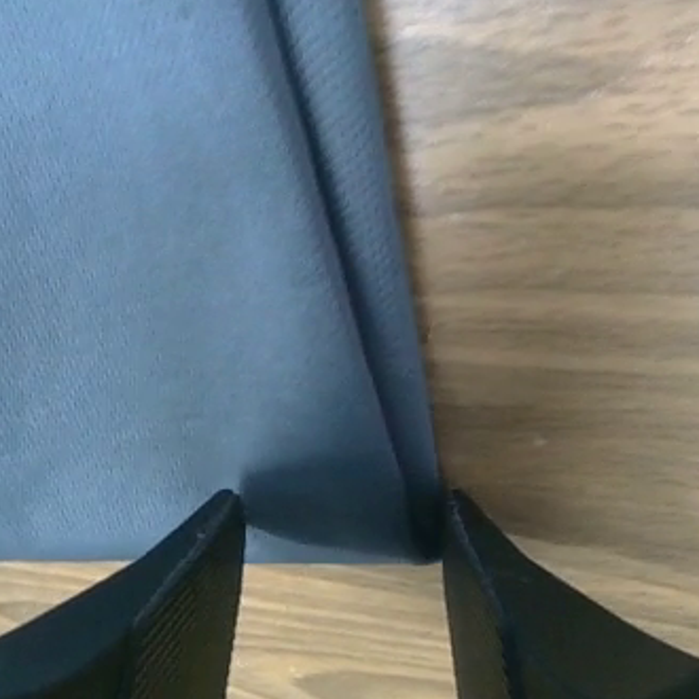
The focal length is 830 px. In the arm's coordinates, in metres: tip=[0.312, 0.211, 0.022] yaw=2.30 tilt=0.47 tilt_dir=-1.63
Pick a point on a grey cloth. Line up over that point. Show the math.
Grey cloth: pixel (49, 272)
Going straight down, the gripper lands at: (340, 505)
Error right in the image ≈ -0.052 m
Error up in the image ≈ 0.040 m
Image right, in the arm's axes = (cos(yaw), sin(yaw)) = (cos(2.30), sin(2.30)) = (-0.666, 0.746)
Image up, in the arm's axes = (-sin(yaw), cos(yaw)) = (-0.746, -0.666)
Move = error right × image right + error up × image up = -0.052 × (-0.666, 0.746) + 0.040 × (-0.746, -0.666) = (0.005, -0.065) m
New position = tip + move = (0.312, 0.211) + (0.005, -0.065) = (0.317, 0.146) m
Length of the move = √(0.005² + (-0.065)²) = 0.065 m
Already lined up (within 0.02 m)? 0.065 ≥ 0.02, so no
